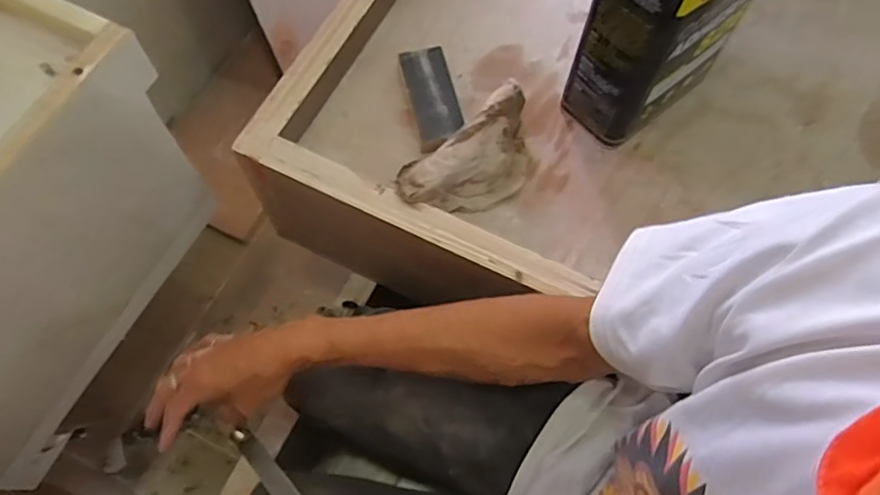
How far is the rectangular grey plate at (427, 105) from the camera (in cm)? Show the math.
Edges: (410, 50), (436, 148)
Actual span ≈ 11.1 cm
Span in the image = sqrt((436 - 410)^2 + (148 - 50)^2) = 101 px
Focal length ≈ 590 px
Distance from the camera = focal length * actual span / span in the image = 590 * 11.1 / 101 = 64.8 cm
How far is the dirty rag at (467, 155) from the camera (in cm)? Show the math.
Edges: (398, 196), (524, 93)
Actual span ≈ 16.7 cm
Span in the image = sqrt((524 - 398)^2 + (196 - 93)^2) = 163 px
Distance from the camera = focal length * actual span / span in the image = 590 * 16.7 / 163 = 60.4 cm
